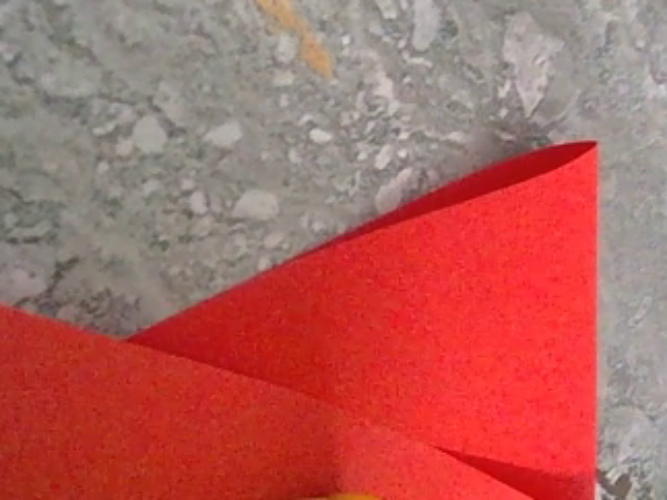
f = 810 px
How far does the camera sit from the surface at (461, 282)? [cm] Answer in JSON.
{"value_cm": 8.9}
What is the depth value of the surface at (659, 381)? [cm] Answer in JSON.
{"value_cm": 12.5}
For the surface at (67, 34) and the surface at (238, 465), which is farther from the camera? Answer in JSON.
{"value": "surface at (238, 465)"}
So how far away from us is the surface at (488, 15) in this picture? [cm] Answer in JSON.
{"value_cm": 8.2}
